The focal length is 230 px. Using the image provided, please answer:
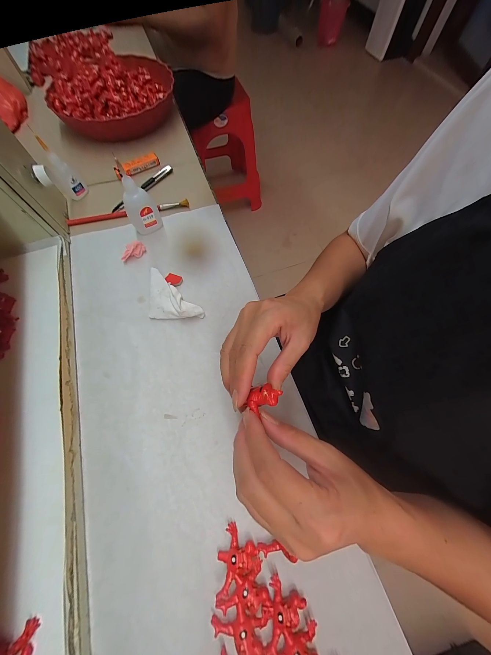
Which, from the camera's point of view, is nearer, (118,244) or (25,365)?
(25,365)

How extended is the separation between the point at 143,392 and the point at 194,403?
6.4 cm

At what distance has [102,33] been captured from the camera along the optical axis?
0.589 m

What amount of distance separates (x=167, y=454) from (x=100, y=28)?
103.2 centimetres

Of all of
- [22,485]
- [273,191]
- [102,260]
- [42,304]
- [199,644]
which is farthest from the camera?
[273,191]

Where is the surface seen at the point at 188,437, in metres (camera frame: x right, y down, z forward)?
(-0.064, 0.124, 0.255)

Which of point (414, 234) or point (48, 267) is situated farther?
point (48, 267)

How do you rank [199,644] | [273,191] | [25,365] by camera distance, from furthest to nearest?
[273,191], [25,365], [199,644]

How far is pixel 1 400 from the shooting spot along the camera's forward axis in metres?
0.251

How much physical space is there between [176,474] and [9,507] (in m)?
0.158

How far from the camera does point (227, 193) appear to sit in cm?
124.0

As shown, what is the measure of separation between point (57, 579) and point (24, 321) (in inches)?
10.60

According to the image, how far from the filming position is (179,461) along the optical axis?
0.245 meters

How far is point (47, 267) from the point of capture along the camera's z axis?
0.316 m

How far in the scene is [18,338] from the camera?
0.907ft

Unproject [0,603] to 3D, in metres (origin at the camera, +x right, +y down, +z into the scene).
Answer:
(-0.206, 0.232, 0.190)

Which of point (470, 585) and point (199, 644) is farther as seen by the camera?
point (199, 644)

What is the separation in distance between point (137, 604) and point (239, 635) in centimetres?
9.5

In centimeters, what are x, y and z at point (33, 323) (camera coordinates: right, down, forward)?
(-26.5, -0.5, 28.3)

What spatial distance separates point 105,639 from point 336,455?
260 millimetres

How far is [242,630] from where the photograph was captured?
7.50 inches

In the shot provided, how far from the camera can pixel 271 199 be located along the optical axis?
141.6 centimetres

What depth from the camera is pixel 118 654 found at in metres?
0.193
